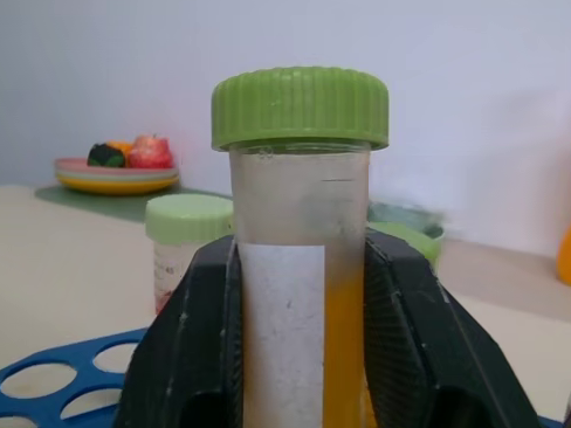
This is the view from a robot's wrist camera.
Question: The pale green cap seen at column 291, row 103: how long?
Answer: Around 31 mm, longest side.

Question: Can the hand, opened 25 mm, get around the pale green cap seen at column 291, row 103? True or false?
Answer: True

